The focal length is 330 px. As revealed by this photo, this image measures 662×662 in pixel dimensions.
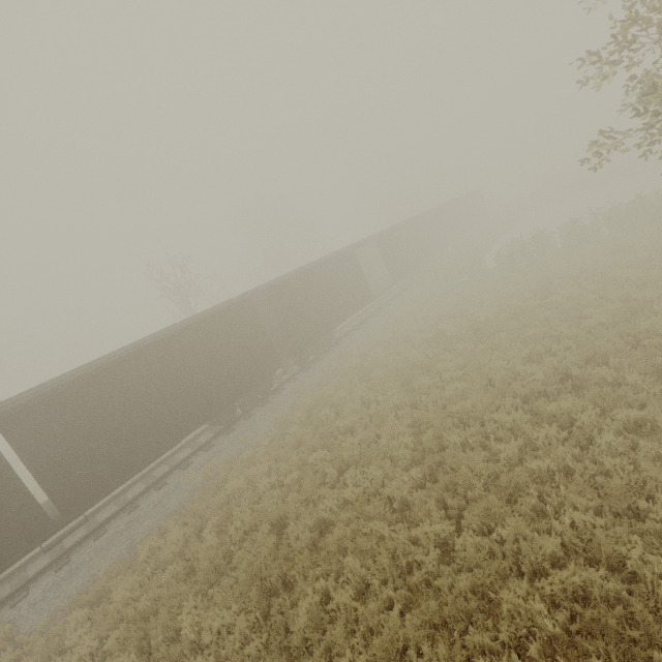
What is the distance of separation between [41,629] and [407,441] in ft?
32.9

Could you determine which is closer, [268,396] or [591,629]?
[591,629]

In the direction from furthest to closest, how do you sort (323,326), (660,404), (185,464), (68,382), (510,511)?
(323,326)
(185,464)
(68,382)
(660,404)
(510,511)

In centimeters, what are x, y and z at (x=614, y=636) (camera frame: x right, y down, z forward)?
(329, 354, 384)

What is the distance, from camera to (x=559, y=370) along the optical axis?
8875mm

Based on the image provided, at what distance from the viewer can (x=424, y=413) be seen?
921 cm

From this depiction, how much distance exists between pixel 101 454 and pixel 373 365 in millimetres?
10472

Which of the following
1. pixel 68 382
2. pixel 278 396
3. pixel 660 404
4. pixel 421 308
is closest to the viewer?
pixel 660 404

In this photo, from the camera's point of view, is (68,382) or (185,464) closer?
(68,382)

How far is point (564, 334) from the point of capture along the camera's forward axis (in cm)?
1084

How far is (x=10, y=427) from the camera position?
904 cm

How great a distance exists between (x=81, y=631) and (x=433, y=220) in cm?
3240

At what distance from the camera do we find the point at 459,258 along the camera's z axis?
25719mm

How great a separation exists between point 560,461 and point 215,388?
37.4 ft

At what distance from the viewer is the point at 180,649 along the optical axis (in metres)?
6.20

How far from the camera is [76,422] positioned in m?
10.0

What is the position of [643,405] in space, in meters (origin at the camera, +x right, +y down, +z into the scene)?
(6.76, 1.62, 7.15)

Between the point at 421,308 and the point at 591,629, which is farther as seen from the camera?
the point at 421,308

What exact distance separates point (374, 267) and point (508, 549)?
2485 cm
